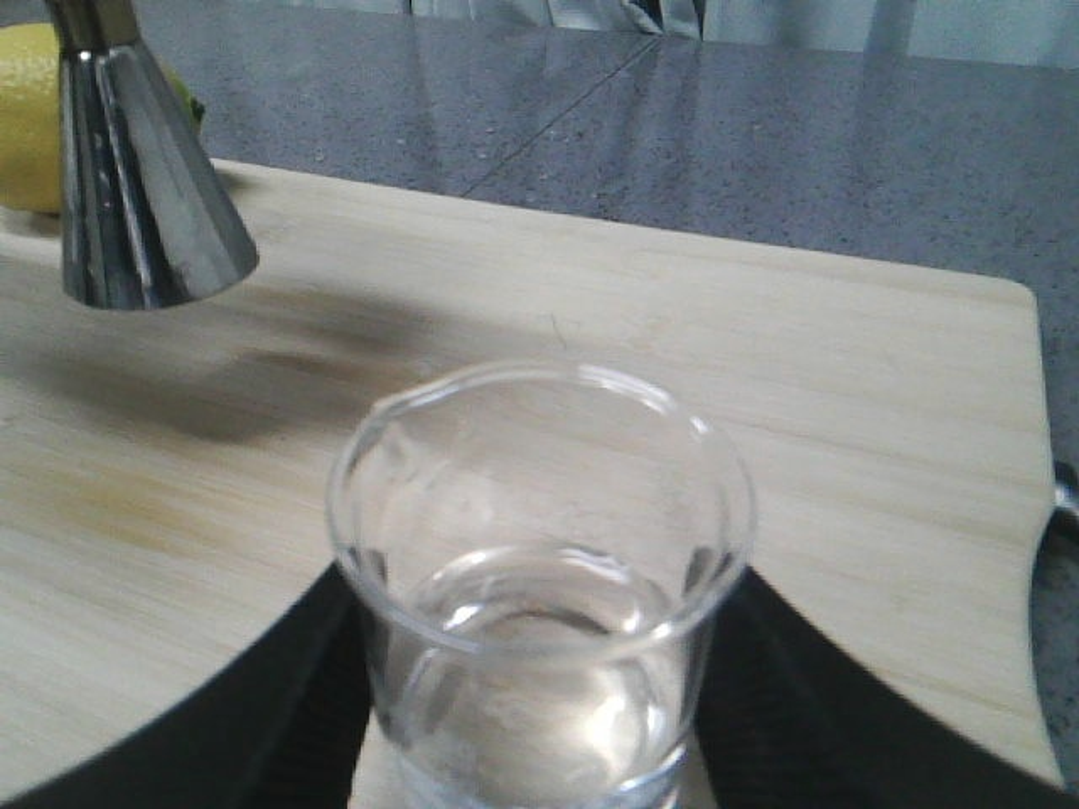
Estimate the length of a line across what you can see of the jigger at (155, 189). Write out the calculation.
Physical size ≈ 5.3 cm
Edge pixels: (146, 46), (163, 305)
Apparent size = sqrt((163 - 146)^2 + (305 - 46)^2) = 260 px
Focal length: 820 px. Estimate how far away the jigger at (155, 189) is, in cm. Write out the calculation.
Distance = focal length * physical size / apparent size = 820 * 5.3 / 260 = 16.7 cm
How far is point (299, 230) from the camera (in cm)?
28.7
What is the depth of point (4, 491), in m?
0.185
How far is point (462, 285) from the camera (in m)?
0.256
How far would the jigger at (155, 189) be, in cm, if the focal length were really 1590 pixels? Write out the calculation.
Distance = focal length * physical size / apparent size = 1590 * 5.3 / 260 = 32.4 cm
